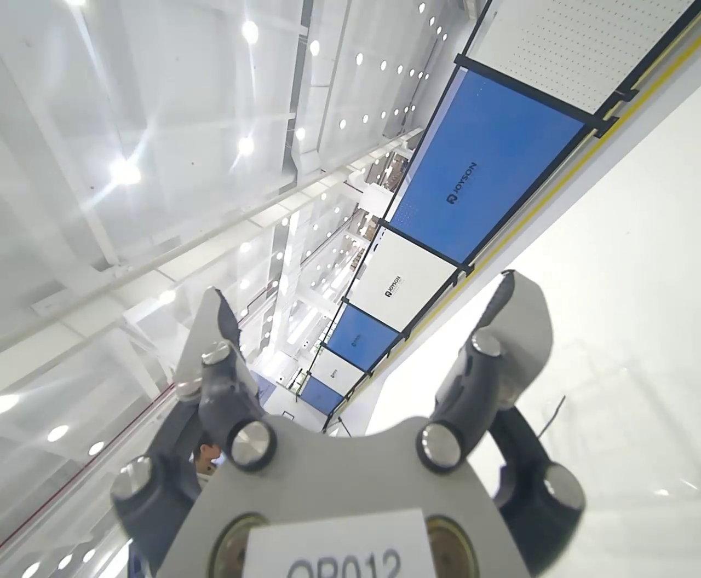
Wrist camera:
How far is the spot at x=121, y=126 from the spot at x=196, y=25 (centimeters)? Roughly is fine. Use a full sentence.
The spot at x=121, y=126 and the spot at x=196, y=25 are 132 centimetres apart.
What's the camera depth reading for the spot at x=271, y=308 (centimeters)? Roughly is fine. Use a full sentence.
The estimated depth of the spot at x=271, y=308 from the camera is 600 centimetres.
If you measured straight from the spot at x=241, y=264 to the spot at x=259, y=330 with a ruler, what would you get (centimeters)? Roughly is fine. Use a full sentence.
The distance separating the spot at x=241, y=264 and the spot at x=259, y=330 is roughly 178 centimetres.
Estimate the distance between the camera and the spot at x=121, y=126. (in centimeters) Roughly is fine. Use a full sentence.
The image puts the spot at x=121, y=126 at a depth of 251 centimetres.
Judging from the image, how far is the spot at x=156, y=386 from the spot at x=624, y=382 (centimeters)? Roughly is fine. Use a full sentence.
Measured in 3D, the distance from the spot at x=156, y=386 to the spot at x=624, y=382 is 607 centimetres.
